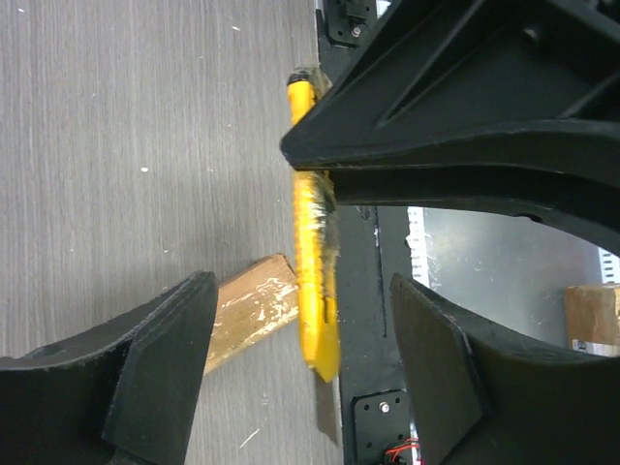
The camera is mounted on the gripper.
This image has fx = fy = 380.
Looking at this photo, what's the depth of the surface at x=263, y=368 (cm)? I'd estimate 38.5 cm.
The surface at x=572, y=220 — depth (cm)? Close to 11.5 cm.
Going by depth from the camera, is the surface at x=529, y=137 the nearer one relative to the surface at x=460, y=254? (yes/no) Yes
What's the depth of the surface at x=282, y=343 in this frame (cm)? That's 39.4 cm.
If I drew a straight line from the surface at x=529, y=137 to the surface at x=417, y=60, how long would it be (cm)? The distance is about 4.6 cm.
